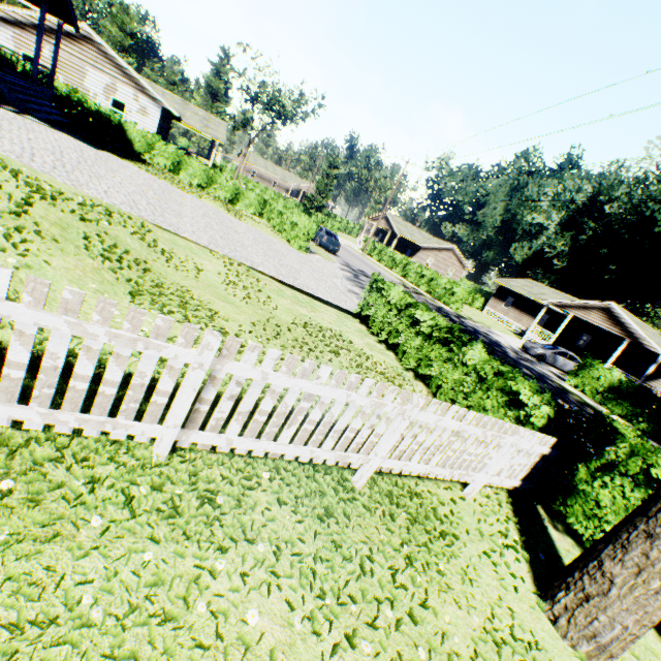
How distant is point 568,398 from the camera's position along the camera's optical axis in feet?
57.7

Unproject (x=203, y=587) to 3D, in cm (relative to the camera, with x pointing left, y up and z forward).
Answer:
(88, -179, 231)

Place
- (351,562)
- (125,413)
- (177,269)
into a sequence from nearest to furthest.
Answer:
(125,413) < (351,562) < (177,269)

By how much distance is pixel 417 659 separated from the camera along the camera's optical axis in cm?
276

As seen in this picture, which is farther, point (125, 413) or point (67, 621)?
point (125, 413)

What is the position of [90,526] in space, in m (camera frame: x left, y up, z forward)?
(1.67, -1.36, 2.30)

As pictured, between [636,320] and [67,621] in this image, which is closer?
[67,621]

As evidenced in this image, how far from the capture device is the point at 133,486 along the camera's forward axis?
8.80 feet

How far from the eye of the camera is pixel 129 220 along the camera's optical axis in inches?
327

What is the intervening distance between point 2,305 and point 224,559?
7.76 feet

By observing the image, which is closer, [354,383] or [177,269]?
[354,383]

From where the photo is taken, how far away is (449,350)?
8.84m

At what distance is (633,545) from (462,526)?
1.91 metres

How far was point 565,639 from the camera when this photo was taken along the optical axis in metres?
3.83

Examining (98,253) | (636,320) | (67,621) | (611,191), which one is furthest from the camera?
(611,191)

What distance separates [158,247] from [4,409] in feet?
20.4

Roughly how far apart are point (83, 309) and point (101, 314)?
8.21 ft

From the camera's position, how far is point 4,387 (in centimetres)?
234

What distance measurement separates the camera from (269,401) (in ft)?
10.5

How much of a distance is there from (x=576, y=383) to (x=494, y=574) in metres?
21.3

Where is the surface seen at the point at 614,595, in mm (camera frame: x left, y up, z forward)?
(-3088, -2885, 3600)

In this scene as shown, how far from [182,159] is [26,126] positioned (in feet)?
49.4

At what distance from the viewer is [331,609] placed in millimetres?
2727
